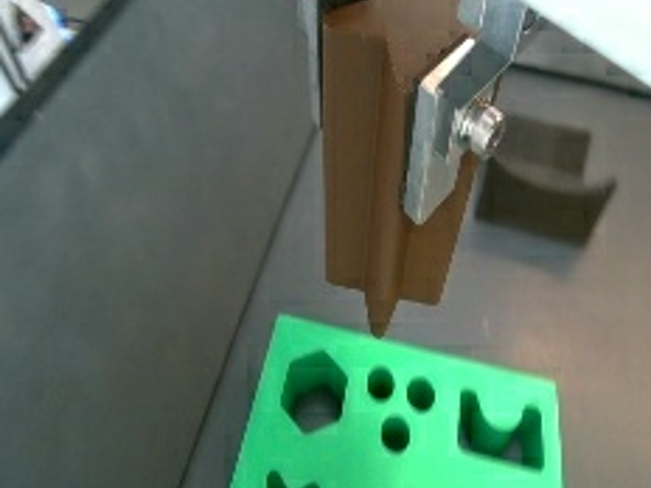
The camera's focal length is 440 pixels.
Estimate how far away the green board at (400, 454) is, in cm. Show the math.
Actual size ≈ 23.1 cm
Opposite edges: (242, 454), (559, 454)
Apparent size = 559 − 242 = 317 px
Depth = focal length × actual size ÷ apparent size = 440 × 23.1 ÷ 317 = 32.1 cm
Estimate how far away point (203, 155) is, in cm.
42.5
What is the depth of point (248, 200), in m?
0.454
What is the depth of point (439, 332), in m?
0.423
